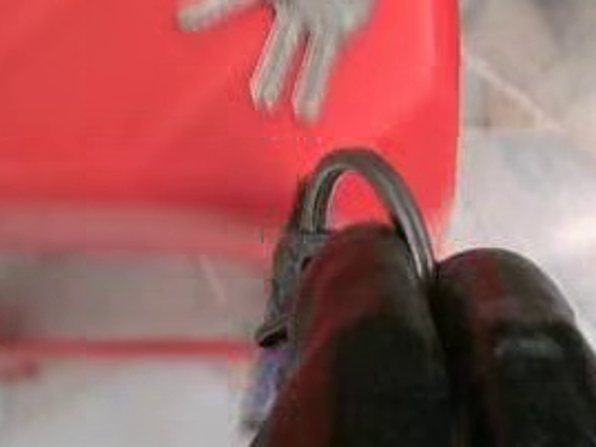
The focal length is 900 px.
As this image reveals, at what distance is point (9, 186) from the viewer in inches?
9.31

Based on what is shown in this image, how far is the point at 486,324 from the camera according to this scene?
0.236ft

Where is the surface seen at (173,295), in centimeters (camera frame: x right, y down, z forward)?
(-9.4, 5.4, 67.3)

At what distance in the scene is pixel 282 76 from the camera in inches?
9.37

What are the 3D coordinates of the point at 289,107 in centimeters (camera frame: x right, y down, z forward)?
(-0.3, -3.1, 23.6)

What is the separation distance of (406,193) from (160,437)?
568 millimetres

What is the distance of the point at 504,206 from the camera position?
2.240 ft

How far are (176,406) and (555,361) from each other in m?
0.612

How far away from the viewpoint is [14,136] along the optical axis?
239mm

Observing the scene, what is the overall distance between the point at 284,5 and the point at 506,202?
1.554 feet

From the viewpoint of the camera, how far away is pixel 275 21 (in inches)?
9.48

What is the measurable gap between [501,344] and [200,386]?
60.6cm

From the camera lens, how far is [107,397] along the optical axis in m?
0.658

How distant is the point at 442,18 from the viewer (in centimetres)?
24.6
